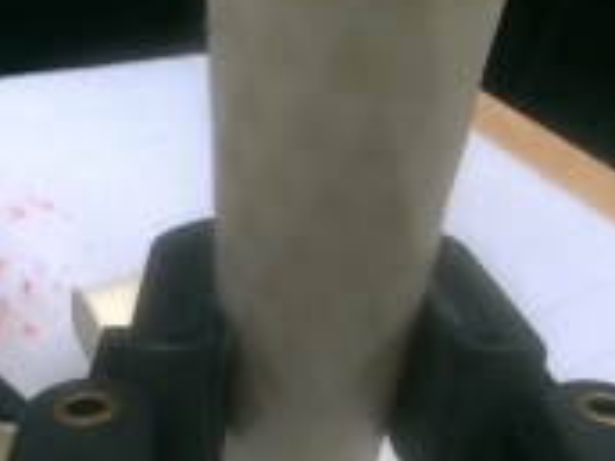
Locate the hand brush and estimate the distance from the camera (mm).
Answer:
(355, 141), 68 mm

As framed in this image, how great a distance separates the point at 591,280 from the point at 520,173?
0.098 m

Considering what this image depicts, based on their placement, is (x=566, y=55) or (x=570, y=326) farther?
(x=566, y=55)

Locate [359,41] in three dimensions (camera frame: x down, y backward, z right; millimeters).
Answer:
(-15, -63, 4)

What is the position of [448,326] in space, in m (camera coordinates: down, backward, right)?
(0.010, -0.080, 0.014)

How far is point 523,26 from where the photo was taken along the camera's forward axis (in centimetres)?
143.6

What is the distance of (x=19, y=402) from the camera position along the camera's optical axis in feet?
0.708

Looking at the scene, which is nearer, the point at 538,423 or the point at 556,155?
the point at 538,423

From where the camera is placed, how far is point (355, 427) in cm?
9.2

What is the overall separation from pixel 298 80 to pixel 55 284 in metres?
0.256

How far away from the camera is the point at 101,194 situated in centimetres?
35.6

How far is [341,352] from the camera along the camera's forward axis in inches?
3.27

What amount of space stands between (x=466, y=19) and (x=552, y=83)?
4.855 ft

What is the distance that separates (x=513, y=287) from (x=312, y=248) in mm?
310

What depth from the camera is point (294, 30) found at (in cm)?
6.3

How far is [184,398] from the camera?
0.076 metres

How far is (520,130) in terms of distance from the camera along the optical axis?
55.8 cm

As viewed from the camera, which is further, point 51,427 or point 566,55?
point 566,55
